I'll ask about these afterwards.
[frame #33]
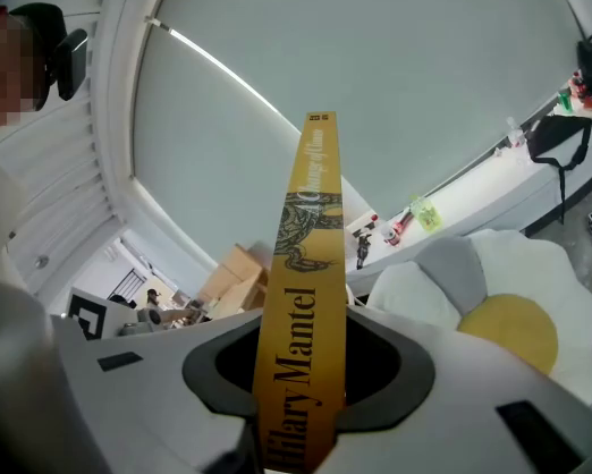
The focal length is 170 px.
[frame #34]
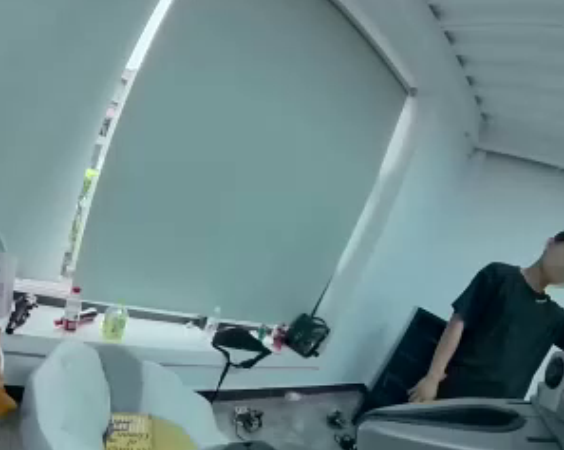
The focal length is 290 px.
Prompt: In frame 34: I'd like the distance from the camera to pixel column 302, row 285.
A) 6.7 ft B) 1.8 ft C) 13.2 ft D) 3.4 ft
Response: A)

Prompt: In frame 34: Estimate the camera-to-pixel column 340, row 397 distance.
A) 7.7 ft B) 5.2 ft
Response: A)

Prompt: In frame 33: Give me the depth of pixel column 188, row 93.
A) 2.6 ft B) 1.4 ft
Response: A)

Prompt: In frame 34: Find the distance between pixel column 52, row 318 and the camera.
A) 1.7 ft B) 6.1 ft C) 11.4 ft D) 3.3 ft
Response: D)

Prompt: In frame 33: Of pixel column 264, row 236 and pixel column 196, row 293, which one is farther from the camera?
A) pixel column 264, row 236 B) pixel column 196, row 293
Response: B)

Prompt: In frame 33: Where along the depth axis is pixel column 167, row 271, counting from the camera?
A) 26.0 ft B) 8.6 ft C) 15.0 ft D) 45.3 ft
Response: B)

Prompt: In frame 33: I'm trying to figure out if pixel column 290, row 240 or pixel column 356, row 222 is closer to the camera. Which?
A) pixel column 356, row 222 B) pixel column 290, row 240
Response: B)

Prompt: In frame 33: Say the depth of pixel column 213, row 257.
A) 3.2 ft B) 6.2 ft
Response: B)

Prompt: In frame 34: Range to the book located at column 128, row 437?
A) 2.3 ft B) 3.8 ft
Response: A)

